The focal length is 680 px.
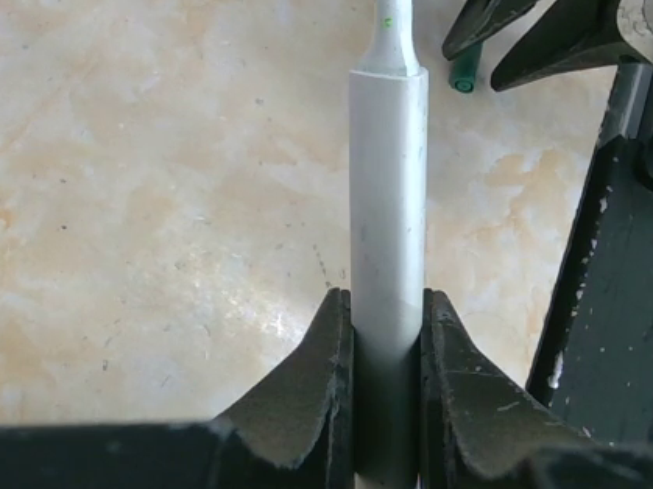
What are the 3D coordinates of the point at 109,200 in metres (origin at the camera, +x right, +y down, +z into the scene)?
(-0.075, -0.016, 0.242)

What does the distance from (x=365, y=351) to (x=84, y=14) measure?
0.204 m

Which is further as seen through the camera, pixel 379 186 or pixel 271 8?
pixel 271 8

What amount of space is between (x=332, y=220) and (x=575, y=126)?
0.511 feet

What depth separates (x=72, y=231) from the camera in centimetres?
23.4

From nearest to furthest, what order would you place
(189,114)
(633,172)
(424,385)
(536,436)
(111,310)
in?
1. (536,436)
2. (424,385)
3. (111,310)
4. (189,114)
5. (633,172)

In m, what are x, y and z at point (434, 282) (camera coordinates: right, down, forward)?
(0.046, 0.016, 0.280)

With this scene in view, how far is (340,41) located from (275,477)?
0.917ft

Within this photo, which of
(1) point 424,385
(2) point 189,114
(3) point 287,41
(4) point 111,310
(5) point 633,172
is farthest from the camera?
(5) point 633,172

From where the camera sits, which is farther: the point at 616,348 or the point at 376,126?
the point at 616,348

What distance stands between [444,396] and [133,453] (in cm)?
5.8

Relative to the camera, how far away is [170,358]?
233 millimetres

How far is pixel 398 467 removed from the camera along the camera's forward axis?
0.118 meters

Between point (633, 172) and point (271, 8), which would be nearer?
point (271, 8)

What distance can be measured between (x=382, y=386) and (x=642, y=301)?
24.9cm

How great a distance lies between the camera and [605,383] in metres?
0.294

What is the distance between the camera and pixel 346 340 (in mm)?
111

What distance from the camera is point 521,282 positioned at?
0.976ft

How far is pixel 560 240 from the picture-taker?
314mm

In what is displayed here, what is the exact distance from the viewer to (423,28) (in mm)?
323

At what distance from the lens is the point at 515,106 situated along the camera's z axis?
33.0cm

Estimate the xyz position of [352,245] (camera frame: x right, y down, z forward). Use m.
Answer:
(0.005, 0.000, 0.112)

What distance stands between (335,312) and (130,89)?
16.7cm
